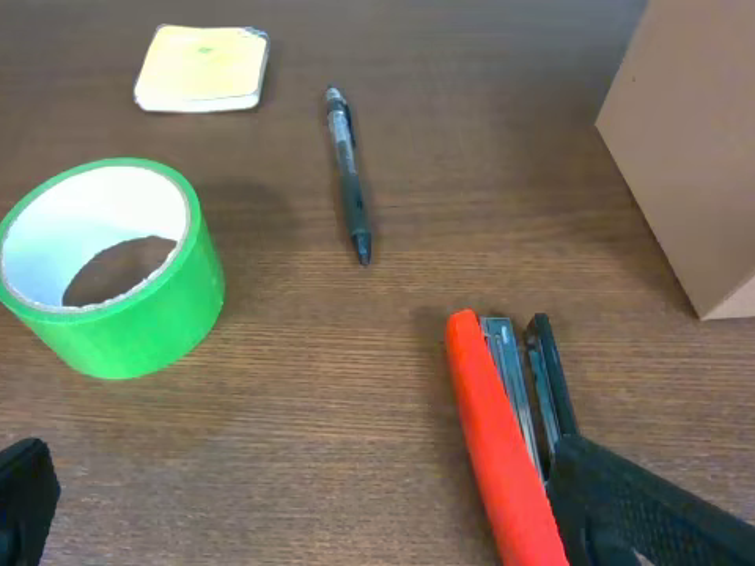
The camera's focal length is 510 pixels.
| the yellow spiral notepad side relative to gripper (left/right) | left |
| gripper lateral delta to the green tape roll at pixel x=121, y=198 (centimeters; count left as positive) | +9.0 |
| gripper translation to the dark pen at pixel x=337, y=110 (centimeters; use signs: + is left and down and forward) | [-1.7, -3.0, +25.6] |
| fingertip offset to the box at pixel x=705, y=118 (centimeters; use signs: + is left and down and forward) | [-16.5, -4.2, +14.8] |
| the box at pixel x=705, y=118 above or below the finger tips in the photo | above |
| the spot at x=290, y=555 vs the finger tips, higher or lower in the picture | lower |
